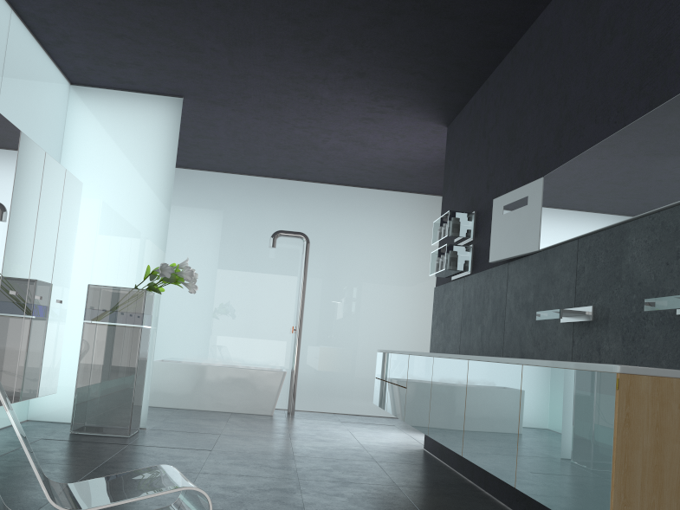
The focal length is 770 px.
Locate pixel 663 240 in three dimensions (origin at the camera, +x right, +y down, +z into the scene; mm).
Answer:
(1561, -71, 3659)

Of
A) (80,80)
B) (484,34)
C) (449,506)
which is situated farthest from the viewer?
(80,80)

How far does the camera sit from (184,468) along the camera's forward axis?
20.4 ft

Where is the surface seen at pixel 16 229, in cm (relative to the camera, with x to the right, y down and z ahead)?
(-263, -21, 632)

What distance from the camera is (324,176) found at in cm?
1239

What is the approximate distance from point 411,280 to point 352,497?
750 centimetres

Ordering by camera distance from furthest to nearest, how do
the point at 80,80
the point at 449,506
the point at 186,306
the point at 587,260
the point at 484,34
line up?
1. the point at 186,306
2. the point at 80,80
3. the point at 484,34
4. the point at 449,506
5. the point at 587,260

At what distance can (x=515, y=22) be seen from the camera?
620 cm

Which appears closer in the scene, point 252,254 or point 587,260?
point 587,260

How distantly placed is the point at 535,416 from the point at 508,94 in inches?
165

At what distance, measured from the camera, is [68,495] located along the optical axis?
378 cm

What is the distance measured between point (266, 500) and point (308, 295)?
7546 mm

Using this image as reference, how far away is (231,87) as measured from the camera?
27.7 feet

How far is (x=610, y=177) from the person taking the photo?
430 centimetres

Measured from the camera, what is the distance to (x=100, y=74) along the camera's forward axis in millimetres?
8444

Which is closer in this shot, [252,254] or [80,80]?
[80,80]

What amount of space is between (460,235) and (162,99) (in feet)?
12.8

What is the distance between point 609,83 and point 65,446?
5381 millimetres

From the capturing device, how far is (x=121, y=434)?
770cm

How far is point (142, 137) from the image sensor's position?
885cm

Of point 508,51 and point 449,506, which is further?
point 508,51

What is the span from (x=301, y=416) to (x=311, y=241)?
2959 millimetres

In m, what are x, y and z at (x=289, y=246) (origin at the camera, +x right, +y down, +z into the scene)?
(-0.83, -0.14, 12.71)
